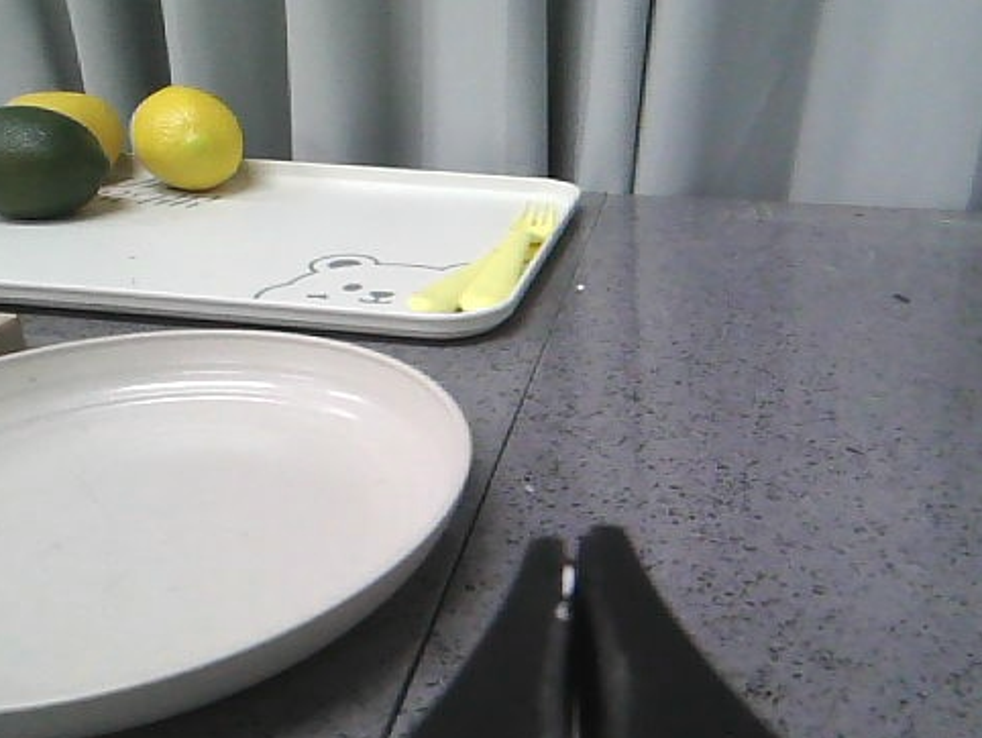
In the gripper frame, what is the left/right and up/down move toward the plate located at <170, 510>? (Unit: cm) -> left by 12.5 cm, down by 8.8 cm
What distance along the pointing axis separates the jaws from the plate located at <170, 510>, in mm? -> approximately 170 mm
